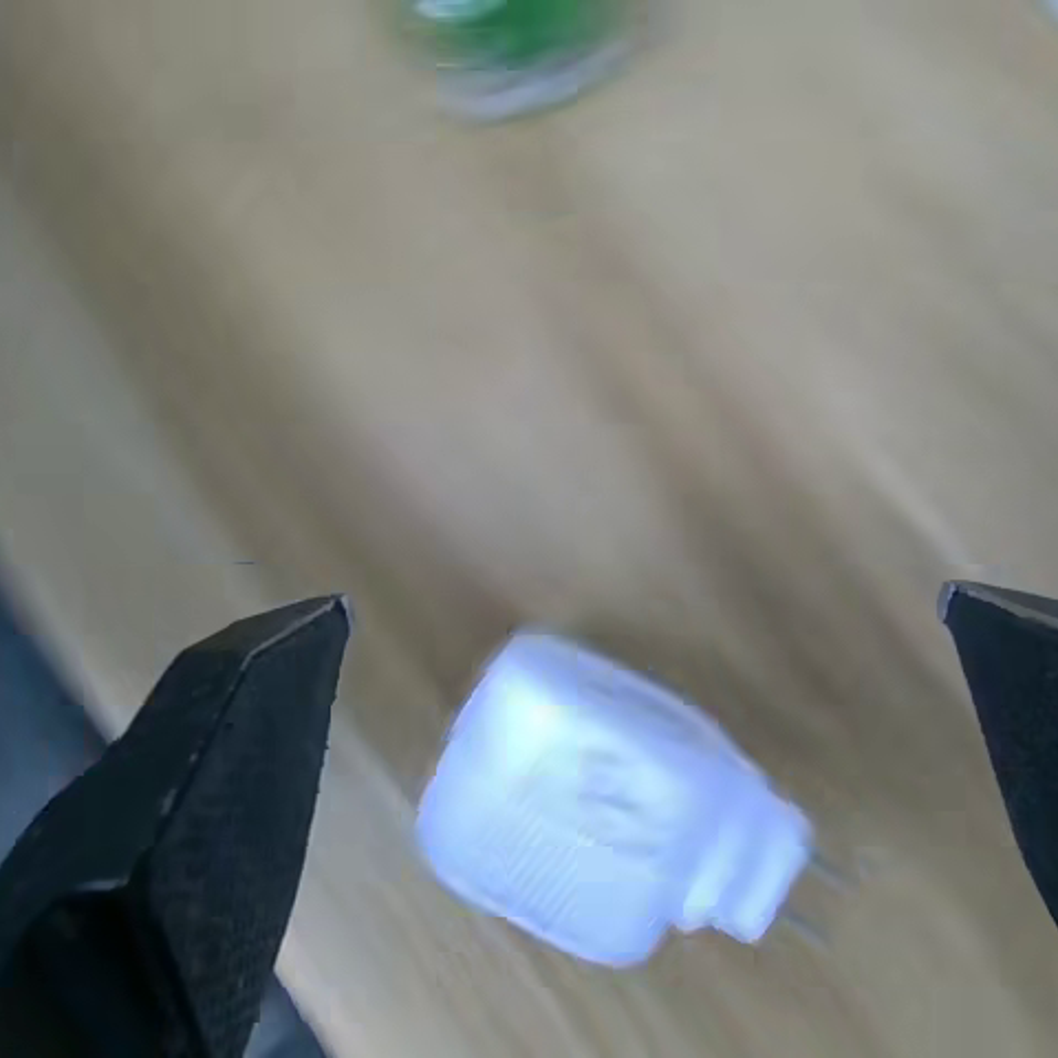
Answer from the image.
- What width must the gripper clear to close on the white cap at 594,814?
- 6.3cm
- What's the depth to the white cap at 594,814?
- 14.2cm
